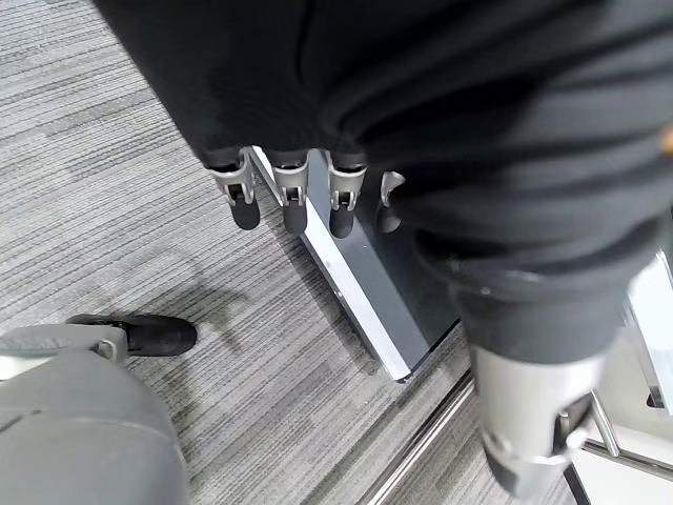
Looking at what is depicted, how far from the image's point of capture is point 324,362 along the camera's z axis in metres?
0.667

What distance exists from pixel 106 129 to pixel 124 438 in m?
0.530

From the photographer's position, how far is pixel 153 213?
1.782ft

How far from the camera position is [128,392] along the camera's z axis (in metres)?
0.217

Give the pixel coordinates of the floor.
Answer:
(126,241)

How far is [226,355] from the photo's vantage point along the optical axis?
0.582 m

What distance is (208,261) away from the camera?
0.578m

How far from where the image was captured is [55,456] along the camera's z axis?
0.488 feet

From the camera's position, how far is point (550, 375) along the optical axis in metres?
0.058

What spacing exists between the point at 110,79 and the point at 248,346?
0.491 metres

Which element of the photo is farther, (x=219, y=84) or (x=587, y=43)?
(x=219, y=84)

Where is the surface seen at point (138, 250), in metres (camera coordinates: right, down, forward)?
(-0.331, -0.032, 0.531)

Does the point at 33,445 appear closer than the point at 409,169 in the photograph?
No

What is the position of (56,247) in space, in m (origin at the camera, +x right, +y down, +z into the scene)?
(-0.424, -0.034, 0.485)

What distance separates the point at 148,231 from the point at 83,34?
1.046 ft

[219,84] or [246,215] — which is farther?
[246,215]

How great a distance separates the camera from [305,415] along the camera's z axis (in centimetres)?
64.2

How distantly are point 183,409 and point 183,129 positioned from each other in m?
0.577
